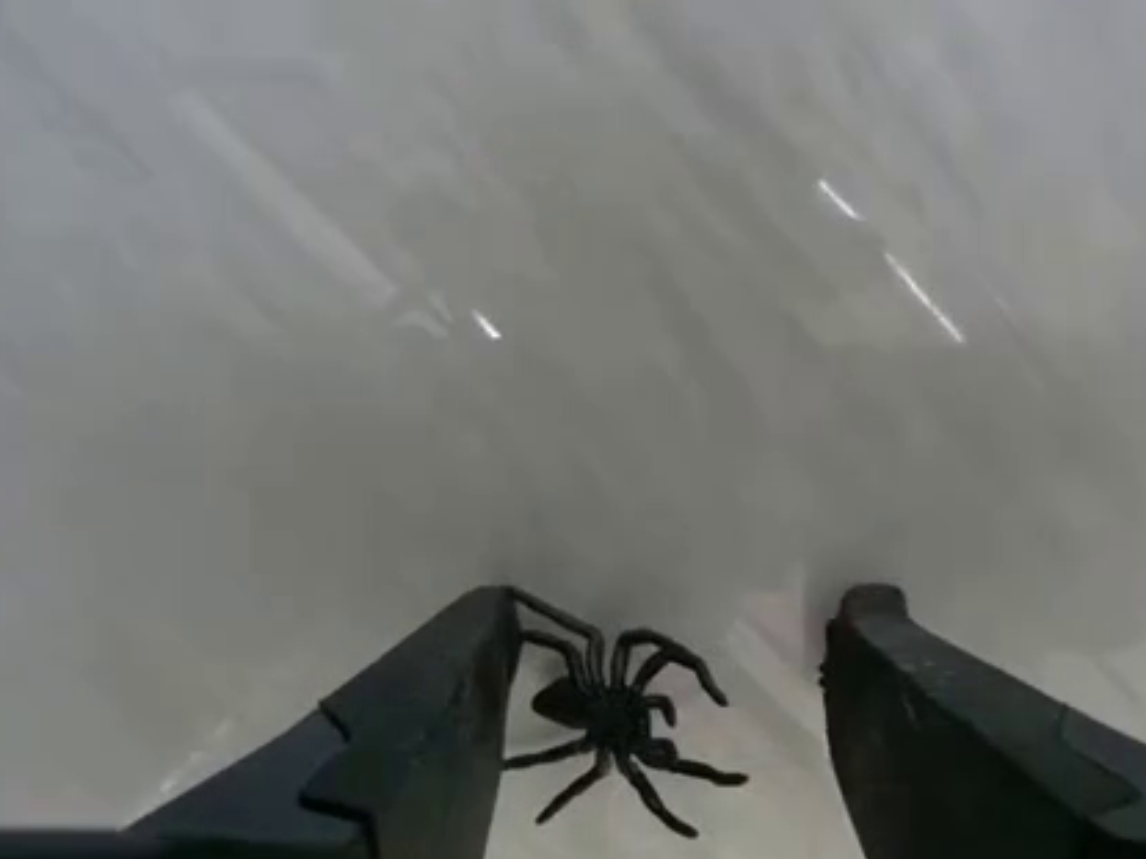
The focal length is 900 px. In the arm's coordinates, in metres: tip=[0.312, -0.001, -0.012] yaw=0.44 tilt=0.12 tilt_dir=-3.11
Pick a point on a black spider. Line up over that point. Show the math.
Black spider: at (606, 705)
Going straight down, the gripper lands at: (680, 649)
Offset right in the picture ≈ -0.008 m
Offset up in the picture ≈ -0.004 m
Picture right, in the arm's axes = (cos(yaw), sin(yaw)) = (cos(0.44), sin(0.44)) = (0.905, 0.426)
Picture up, in the arm's axes = (-sin(yaw), cos(yaw)) = (-0.426, 0.905)
Move = offset right · picture right + offset up · picture up = -0.008 · (0.905, 0.426) + (-0.004) · (-0.426, 0.905) = (-0.006, -0.007) m
Target = tip + move = (0.312, -0.001) + (-0.006, -0.007) = (0.306, -0.008) m
Distance to move = √((-0.006)² + (-0.007)²) = 0.009 m
Lined up before moving (within 0.02 m)? 0.009 < 0.02, so yes
